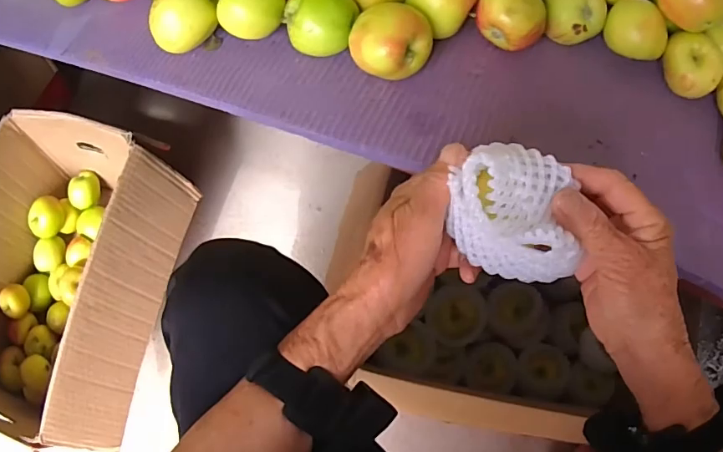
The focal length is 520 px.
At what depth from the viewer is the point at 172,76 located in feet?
1.43

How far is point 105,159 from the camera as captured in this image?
0.74m

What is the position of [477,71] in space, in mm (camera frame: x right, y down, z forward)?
(98, -139, 437)

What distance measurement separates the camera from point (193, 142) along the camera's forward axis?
921 millimetres

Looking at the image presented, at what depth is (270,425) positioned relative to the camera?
0.27m

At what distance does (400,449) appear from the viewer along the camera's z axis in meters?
0.71

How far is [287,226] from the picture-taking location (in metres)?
0.84

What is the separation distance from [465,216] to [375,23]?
0.19 metres

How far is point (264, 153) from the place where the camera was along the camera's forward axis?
910mm

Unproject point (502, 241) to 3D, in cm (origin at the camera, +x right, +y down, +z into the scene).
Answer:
(7.4, 0.8, 26.5)

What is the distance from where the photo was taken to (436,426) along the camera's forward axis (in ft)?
2.38

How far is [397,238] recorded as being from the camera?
0.29 metres

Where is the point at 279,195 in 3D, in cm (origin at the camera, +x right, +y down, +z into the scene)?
(-14.1, -5.4, 87.1)

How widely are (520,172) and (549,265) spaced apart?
0.05m
